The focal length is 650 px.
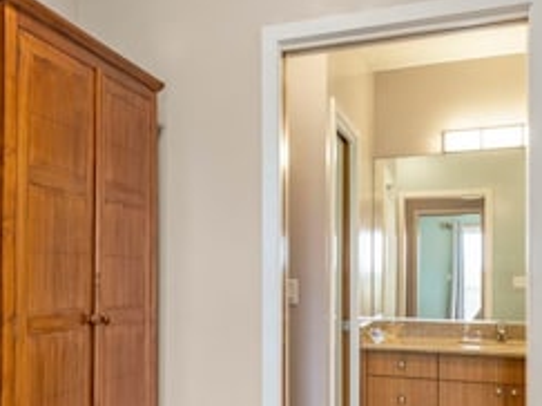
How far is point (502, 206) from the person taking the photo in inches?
177

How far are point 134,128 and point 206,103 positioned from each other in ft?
1.12

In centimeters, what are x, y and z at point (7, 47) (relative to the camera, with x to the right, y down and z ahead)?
(-65, -38, 158)

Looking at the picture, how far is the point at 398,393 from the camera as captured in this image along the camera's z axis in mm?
4147

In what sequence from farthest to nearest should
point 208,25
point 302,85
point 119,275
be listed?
point 302,85 → point 208,25 → point 119,275

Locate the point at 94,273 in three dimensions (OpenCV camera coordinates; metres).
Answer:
(-0.54, 0.21, 1.91)

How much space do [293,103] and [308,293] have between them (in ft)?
3.07

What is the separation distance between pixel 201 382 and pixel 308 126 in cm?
149

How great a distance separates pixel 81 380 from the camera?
1810 mm

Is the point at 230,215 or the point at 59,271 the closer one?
the point at 59,271

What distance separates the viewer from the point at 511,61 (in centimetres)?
463

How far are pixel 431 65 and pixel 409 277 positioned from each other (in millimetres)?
1427

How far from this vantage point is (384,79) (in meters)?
4.85

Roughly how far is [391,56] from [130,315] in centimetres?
296

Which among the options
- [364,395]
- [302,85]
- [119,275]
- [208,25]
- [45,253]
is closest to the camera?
[45,253]

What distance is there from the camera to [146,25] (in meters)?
2.56

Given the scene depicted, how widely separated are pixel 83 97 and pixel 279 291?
95cm

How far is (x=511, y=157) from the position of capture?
14.8ft

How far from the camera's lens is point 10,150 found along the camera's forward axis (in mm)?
1563

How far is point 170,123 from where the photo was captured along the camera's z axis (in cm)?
247

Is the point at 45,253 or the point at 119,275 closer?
the point at 45,253

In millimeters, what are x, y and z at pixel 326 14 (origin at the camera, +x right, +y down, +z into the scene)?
(169, -628, 2379)

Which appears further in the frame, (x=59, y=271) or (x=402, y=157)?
(x=402, y=157)
